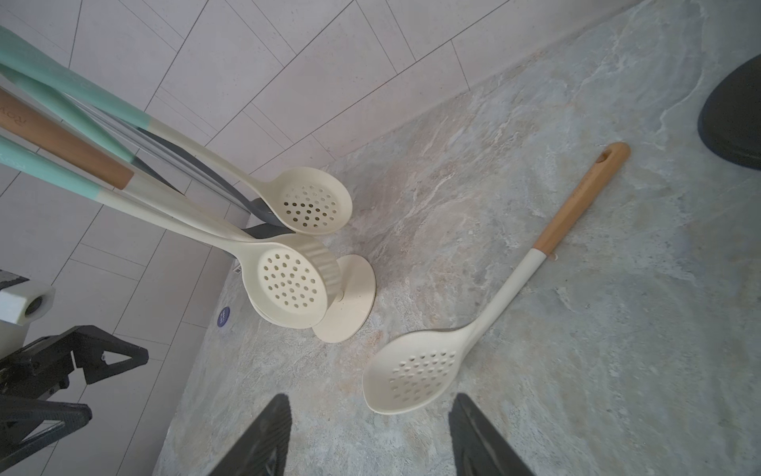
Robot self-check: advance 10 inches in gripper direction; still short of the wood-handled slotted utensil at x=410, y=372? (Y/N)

N

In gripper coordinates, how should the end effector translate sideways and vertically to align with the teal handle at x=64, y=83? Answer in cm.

left: 23.6 centimeters / up: 10.5 centimeters

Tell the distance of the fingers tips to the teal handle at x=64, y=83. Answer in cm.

approx. 31.1 centimeters

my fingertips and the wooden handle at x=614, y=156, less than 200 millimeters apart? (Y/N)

N

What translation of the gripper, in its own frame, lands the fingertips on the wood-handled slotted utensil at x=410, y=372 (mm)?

right: 46 millimeters / down: 163 millimeters / forward: 154 millimeters

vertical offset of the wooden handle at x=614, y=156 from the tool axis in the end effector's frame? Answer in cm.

up: 5.0 centimeters

